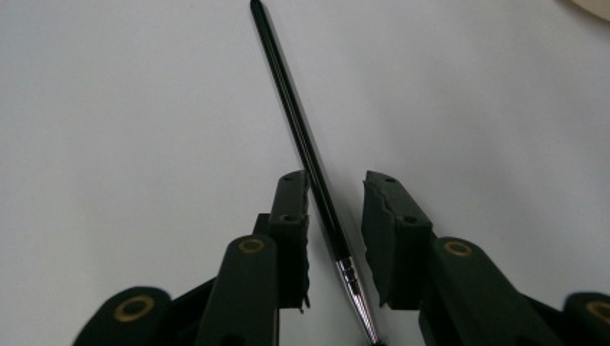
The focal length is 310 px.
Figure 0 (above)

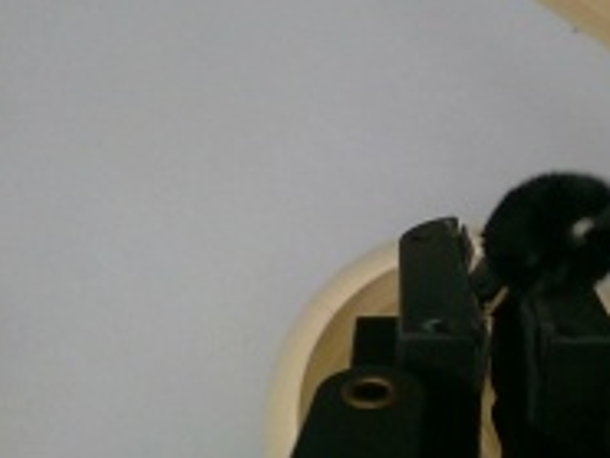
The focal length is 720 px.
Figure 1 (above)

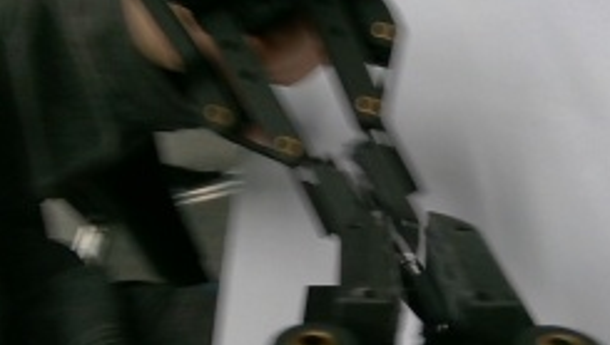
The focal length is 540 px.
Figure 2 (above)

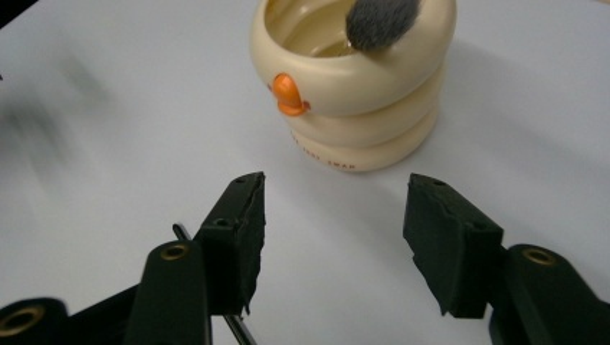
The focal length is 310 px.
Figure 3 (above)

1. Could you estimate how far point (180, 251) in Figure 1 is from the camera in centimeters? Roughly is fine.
About 33 cm from the camera.
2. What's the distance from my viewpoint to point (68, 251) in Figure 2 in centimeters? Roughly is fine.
Estimated at 40 cm.
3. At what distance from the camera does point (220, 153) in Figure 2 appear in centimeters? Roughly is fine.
Point (220, 153) in Figure 2 sits about 153 cm away.
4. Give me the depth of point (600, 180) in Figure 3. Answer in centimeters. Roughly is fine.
Looks like 17 cm.
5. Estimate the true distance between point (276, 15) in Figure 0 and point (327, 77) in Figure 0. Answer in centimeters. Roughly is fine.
About 4 cm, straight-line.
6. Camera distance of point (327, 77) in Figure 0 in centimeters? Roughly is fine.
13 cm.
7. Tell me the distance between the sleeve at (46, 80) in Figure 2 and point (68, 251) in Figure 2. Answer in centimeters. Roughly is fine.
My estimate is 13 cm.
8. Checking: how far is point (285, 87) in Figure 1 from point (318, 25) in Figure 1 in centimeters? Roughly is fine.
About 4 cm apart.
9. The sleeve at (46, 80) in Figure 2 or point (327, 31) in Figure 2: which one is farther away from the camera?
I think the sleeve at (46, 80) in Figure 2.
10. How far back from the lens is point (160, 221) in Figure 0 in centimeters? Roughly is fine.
13 cm from the camera.
